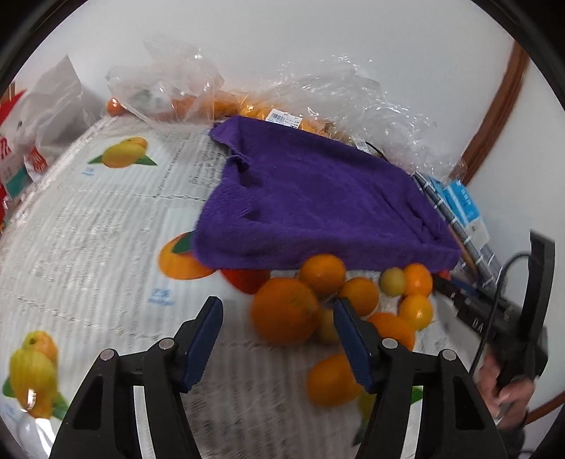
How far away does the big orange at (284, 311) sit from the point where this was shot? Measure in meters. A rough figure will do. 0.11 meters.
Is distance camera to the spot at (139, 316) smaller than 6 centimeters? No
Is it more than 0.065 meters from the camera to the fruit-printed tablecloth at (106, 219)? Yes
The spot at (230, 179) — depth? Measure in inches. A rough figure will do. Roughly 6 inches.
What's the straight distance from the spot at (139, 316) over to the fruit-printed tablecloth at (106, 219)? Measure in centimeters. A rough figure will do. Close to 9 centimeters.
